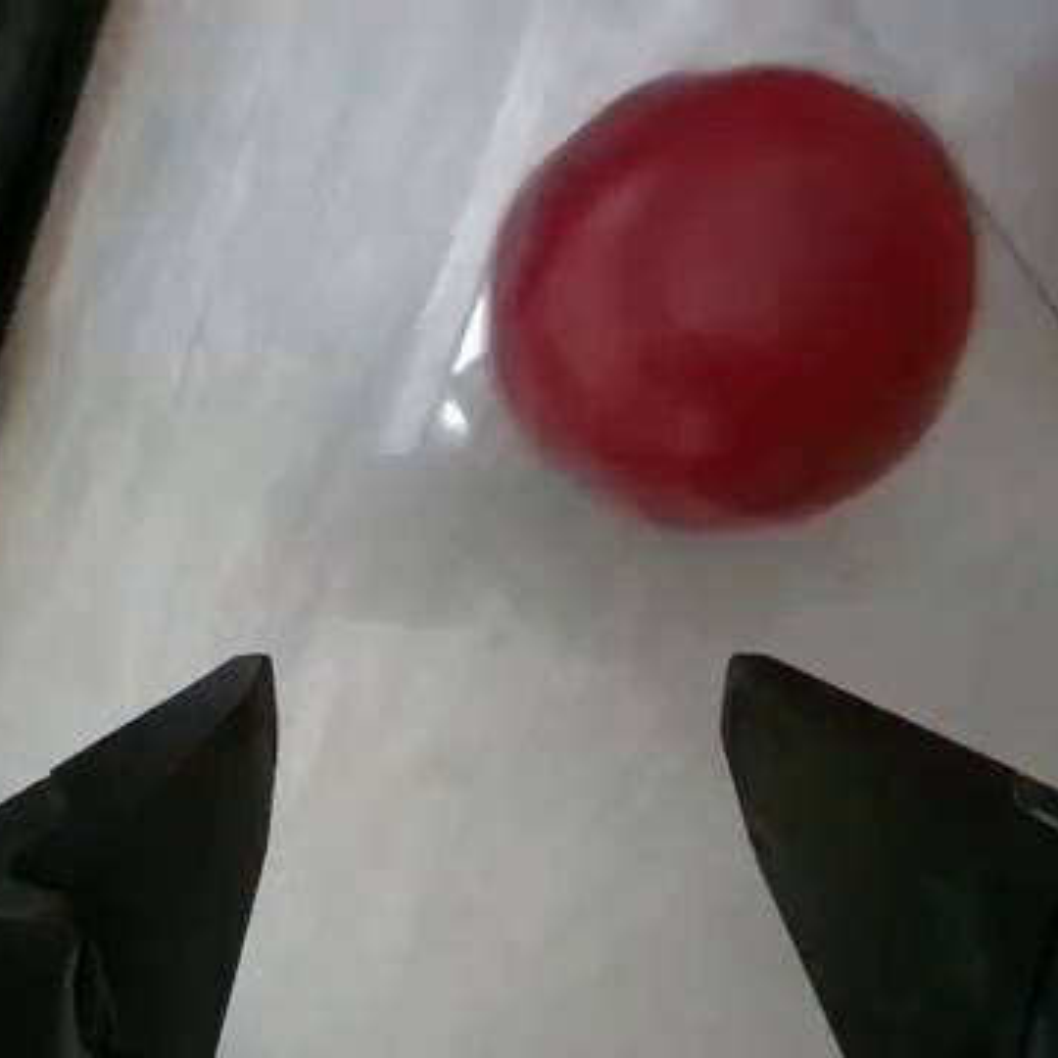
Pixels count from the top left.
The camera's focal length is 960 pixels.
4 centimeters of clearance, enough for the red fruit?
no

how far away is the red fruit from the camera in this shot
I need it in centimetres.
about 12.1 centimeters

